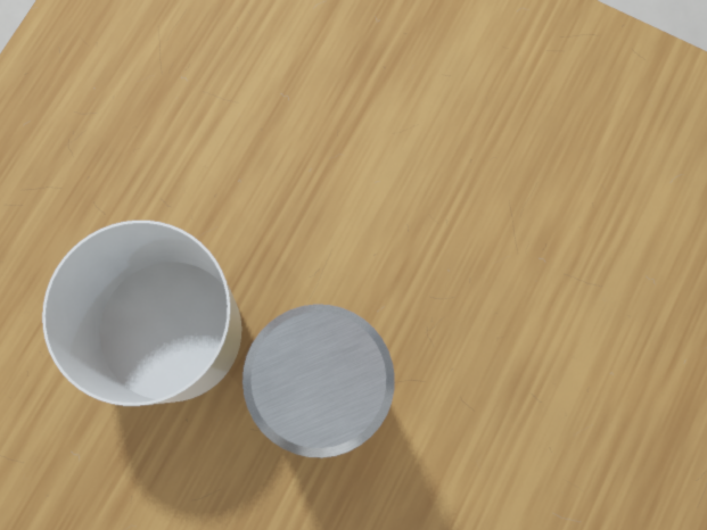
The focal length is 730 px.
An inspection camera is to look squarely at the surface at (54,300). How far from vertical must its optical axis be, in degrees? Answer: 88
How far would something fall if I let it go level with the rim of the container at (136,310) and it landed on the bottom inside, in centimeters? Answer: 8
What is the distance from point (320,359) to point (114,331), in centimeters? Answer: 17
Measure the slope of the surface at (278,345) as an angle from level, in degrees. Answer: 0
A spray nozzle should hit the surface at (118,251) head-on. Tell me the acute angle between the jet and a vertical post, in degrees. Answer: 88
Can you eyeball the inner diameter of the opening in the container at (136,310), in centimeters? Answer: 9
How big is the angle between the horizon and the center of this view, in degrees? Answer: 78
